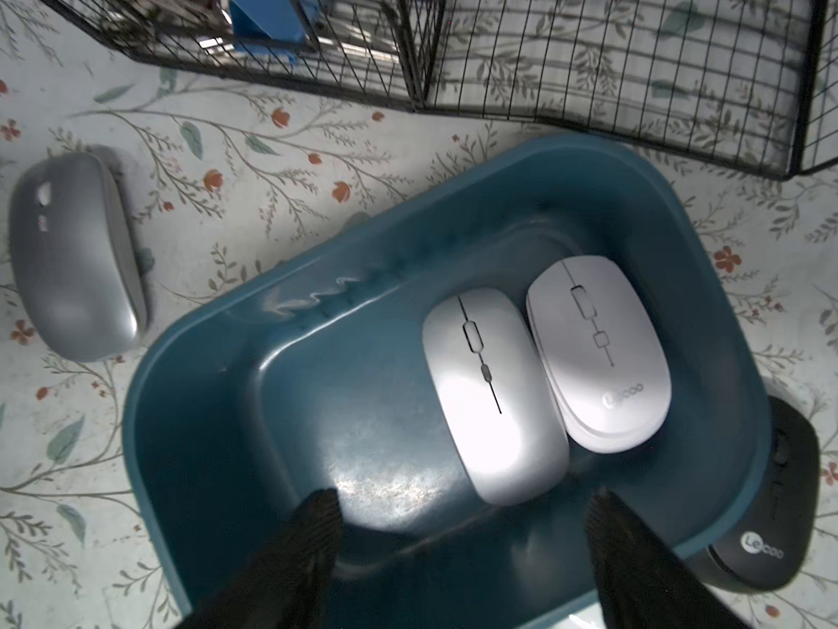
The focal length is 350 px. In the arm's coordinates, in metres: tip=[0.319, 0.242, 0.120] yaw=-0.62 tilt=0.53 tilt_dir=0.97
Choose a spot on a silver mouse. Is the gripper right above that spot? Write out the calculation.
Silver mouse: at (71, 243)
Where the gripper would land: (473, 425)
Error right in the picture ≈ -0.222 m
Error up in the picture ≈ 0.089 m
Picture right, in the arm's axes = (cos(yaw), sin(yaw)) = (cos(-0.62), sin(-0.62)) = (0.814, -0.581)
Picture up, in the arm's axes = (-sin(yaw), cos(yaw)) = (0.581, 0.814)
Move = error right * picture right + error up * picture up = -0.222 * (0.814, -0.581) + 0.089 * (0.581, 0.814) = (-0.129, 0.201) m
Target = tip + move = (0.319, 0.242) + (-0.129, 0.201) = (0.190, 0.443) m
Distance to move = sqrt((-0.129)^2 + 0.201^2) = 0.239 m
Lined up (within 0.02 m)? 0.239 >= 0.02, so no
